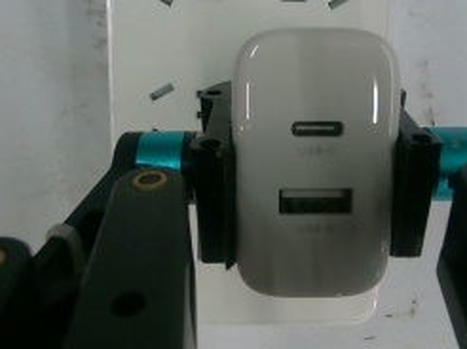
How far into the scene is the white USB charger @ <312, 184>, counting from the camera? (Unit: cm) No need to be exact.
7

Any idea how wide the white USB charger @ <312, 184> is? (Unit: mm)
26

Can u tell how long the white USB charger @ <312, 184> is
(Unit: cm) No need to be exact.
4

